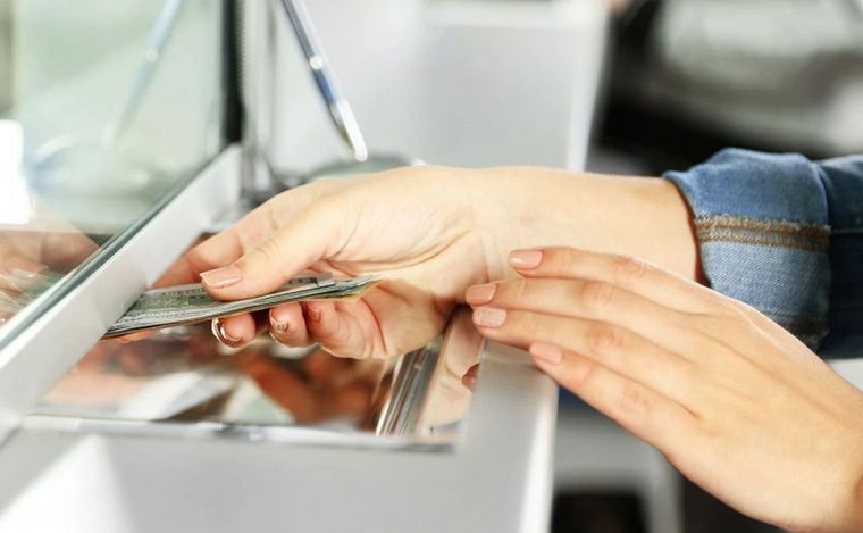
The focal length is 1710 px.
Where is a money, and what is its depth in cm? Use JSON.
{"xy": [209, 308], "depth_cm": 75.0}
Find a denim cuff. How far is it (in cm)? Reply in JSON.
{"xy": [764, 233], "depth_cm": 86.3}
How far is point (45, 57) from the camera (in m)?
0.818
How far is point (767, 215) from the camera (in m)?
0.867
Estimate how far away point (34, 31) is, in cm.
80.4
